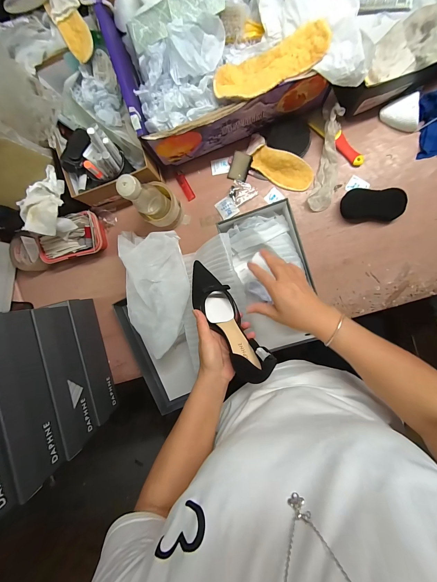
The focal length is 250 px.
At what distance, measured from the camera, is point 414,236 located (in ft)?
1.823

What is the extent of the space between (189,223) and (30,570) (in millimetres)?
1811

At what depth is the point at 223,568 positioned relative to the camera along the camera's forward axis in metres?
0.184

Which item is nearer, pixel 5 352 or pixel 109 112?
pixel 5 352

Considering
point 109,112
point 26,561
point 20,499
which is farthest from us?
point 26,561

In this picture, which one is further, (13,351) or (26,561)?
(26,561)

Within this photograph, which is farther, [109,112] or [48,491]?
[48,491]

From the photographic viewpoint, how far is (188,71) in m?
0.468

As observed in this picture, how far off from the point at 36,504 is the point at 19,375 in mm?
1444

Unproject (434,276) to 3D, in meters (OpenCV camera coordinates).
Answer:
(0.484, -0.033, 0.560)

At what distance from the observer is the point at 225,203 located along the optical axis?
0.605 metres

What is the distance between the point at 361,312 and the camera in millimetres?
580

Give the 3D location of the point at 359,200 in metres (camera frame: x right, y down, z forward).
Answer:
(0.316, -0.203, 0.558)

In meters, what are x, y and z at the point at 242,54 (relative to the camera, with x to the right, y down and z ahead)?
(0.045, -0.441, 0.464)

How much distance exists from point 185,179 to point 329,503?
0.631m

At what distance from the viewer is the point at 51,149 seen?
531 mm

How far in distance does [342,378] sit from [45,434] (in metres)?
0.530

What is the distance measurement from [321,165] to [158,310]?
19.29 inches

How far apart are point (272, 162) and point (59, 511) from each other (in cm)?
191.0

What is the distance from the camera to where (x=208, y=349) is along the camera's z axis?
40.2 centimetres

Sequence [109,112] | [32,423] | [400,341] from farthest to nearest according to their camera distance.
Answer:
1. [400,341]
2. [109,112]
3. [32,423]

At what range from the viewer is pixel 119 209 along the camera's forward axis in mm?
646

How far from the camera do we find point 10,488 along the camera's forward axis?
37.1 cm
